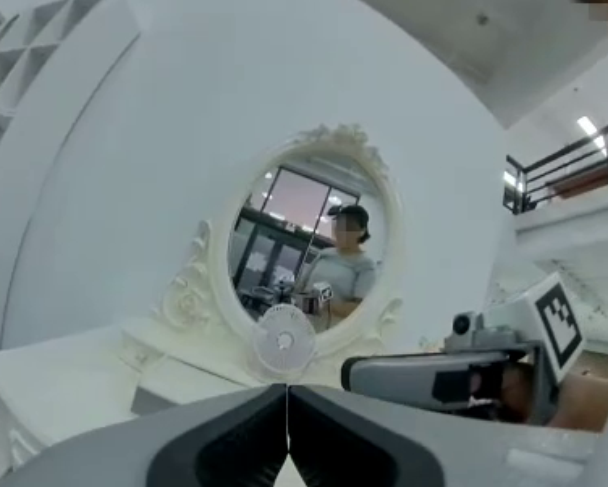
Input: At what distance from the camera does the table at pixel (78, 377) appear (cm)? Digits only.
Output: 32.6
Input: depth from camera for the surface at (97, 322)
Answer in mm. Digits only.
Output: 602
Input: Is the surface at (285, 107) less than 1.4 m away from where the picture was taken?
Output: yes
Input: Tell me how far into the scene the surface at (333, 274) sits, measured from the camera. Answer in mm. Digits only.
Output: 712
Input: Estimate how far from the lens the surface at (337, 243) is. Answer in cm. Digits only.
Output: 73.5
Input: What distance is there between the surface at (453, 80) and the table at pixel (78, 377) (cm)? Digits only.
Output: 158.2
